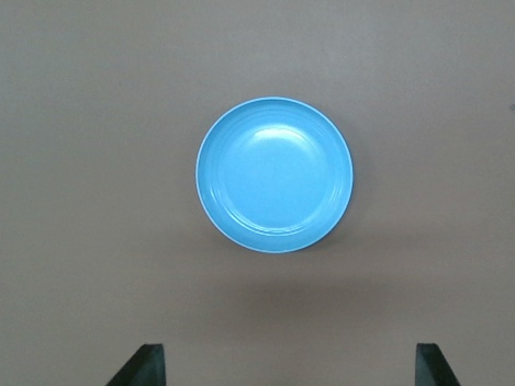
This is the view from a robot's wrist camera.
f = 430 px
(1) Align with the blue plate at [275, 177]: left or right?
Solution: Left.
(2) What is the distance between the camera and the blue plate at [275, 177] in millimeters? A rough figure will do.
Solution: Approx. 554 mm.
